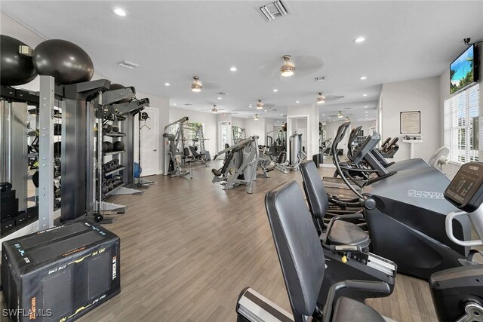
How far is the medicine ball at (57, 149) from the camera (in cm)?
321.9
